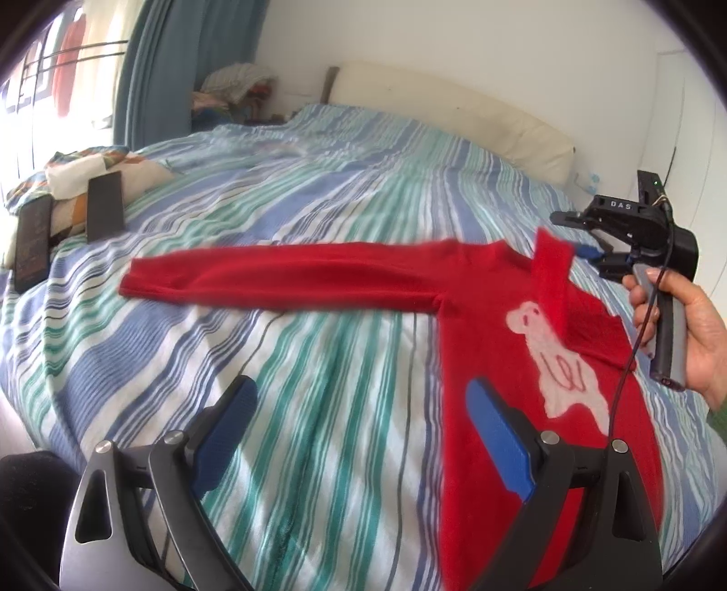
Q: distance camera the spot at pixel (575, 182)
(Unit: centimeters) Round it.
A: Maybe 138 centimeters.
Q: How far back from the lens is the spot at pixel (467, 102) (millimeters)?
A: I'd estimate 1247 millimeters.
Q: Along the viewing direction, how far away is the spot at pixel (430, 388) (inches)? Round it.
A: The spot at pixel (430, 388) sits about 8 inches away.
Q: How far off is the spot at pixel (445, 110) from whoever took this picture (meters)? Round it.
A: Approximately 1.29 meters.
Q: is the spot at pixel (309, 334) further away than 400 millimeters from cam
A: No
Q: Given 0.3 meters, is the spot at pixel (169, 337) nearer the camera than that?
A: Yes
